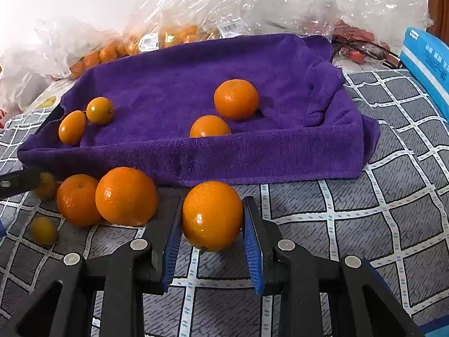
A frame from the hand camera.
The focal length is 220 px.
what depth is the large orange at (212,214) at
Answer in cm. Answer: The depth is 9.7 centimetres.
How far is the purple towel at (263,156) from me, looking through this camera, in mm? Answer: 143 millimetres.
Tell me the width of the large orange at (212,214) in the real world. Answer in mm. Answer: I'd say 29 millimetres.
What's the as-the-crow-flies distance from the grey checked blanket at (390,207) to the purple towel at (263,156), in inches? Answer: roughly 3.9 inches
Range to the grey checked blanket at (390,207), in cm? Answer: 11.2 centimetres, roughly.
